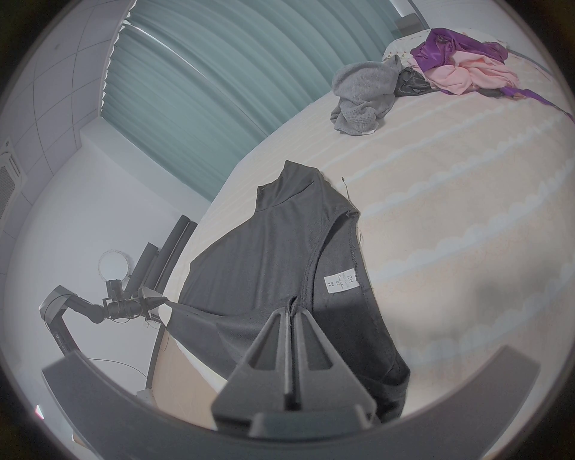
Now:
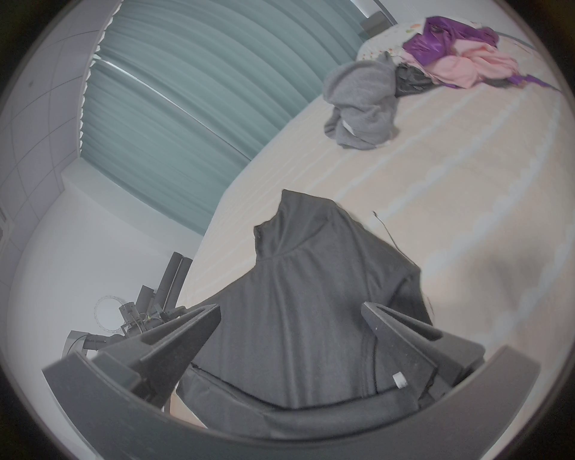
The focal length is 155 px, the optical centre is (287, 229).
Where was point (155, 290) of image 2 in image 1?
[160, 248]
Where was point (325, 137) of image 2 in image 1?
[330, 123]
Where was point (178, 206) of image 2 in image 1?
[192, 172]
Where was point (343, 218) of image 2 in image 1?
[320, 179]
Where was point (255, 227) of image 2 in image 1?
[259, 187]
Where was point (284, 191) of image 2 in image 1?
[287, 162]
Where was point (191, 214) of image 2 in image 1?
[203, 181]
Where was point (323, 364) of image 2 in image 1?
[283, 274]
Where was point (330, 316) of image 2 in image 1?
[295, 242]
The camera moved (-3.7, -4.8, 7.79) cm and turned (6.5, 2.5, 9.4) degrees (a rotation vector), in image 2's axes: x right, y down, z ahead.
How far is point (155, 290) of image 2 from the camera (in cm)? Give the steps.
Match in image 1: (160, 248)
Lens distortion: too large to triangulate
Depth by eye ≈ 162.6 cm
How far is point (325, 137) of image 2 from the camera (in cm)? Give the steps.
Match in image 1: (330, 123)
Lens distortion: too large to triangulate
Depth by eye ≈ 38.0 cm
